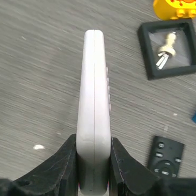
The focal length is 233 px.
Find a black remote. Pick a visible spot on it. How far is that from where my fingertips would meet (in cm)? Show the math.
Where the fingertips would meet: pixel (93, 142), depth ≈ 14.9 cm
Black remote: pixel (165, 157), depth ≈ 27.0 cm
Ahead = object depth - fingertip depth = 27.0 - 14.9 = 12.1 cm
Right of the fingertips ≈ 8.0 cm
Down from the fingertips ≈ 3.1 cm
Straight-line distance = √(ahead² + right² + down²) = √(12.1² + 8.0² + 3.1²) = 14.8 cm
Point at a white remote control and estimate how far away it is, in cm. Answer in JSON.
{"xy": [94, 94], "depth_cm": 12.9}
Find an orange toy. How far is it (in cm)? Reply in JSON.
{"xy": [182, 0], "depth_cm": 28.0}
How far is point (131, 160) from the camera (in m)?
0.102
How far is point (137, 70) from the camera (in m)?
0.294
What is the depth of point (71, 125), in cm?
27.2
